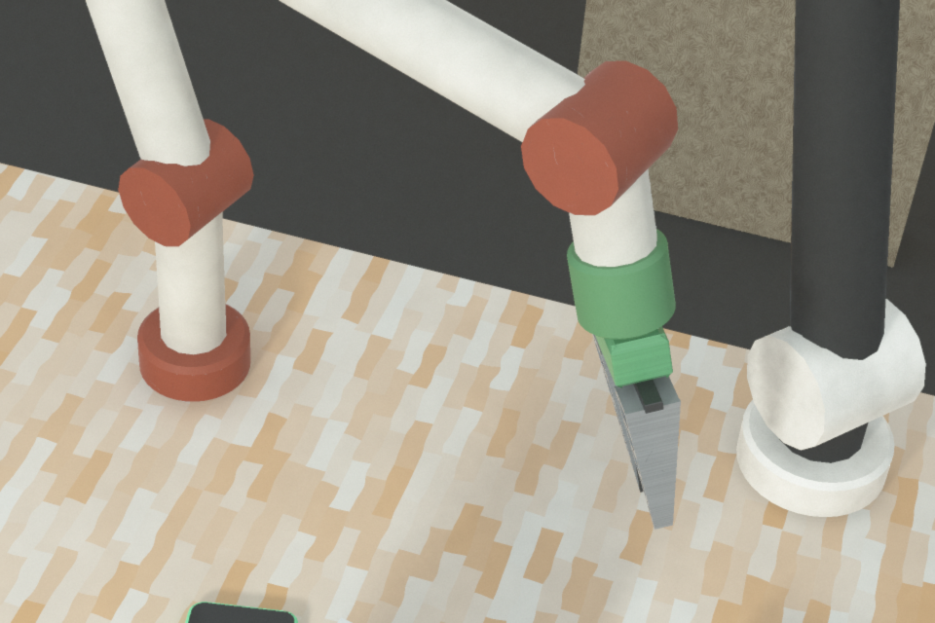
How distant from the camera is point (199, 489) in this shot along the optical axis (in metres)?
1.327

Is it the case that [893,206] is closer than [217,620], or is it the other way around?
[217,620]

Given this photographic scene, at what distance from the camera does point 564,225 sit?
2.975 meters

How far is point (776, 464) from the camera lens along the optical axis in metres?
1.329

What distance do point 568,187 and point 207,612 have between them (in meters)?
0.390

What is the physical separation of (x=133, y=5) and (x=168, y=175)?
116mm

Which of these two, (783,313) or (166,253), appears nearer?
(166,253)

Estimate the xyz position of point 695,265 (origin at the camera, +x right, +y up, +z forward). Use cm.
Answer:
(34.7, 7.0, 292.5)

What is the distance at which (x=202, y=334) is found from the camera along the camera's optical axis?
136.3 centimetres

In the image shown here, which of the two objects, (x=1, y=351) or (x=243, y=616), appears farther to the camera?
(x=1, y=351)

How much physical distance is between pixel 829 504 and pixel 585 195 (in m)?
0.389

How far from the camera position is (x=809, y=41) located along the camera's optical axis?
3.846 feet

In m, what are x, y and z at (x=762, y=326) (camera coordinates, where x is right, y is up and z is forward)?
(0.433, -0.022, 2.833)

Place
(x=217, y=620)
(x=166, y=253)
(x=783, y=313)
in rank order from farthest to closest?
(x=783, y=313) > (x=166, y=253) > (x=217, y=620)

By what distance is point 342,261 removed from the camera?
1509mm

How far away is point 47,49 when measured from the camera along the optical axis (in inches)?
127.05

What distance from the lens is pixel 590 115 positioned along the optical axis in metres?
1.031

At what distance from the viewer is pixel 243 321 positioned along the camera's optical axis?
1403mm

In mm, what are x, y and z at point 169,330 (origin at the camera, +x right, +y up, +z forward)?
(-211, -13, 1364)

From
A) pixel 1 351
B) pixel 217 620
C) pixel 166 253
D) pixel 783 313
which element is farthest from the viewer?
pixel 783 313

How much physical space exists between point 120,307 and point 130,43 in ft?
0.969

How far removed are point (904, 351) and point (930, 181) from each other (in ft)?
6.201

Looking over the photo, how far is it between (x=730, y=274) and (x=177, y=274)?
1.700 m
